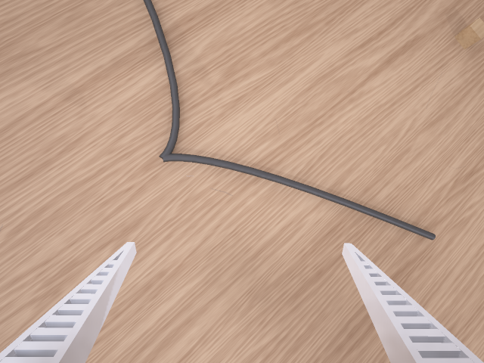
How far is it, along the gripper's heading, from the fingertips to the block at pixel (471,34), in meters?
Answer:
0.202
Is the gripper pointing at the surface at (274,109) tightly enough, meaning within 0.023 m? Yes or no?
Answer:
No.
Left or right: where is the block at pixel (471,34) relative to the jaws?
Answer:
right
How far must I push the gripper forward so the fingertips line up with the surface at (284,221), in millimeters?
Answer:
84
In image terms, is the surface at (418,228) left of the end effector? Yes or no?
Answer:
No.
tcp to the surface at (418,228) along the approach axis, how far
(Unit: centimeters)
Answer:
9.5
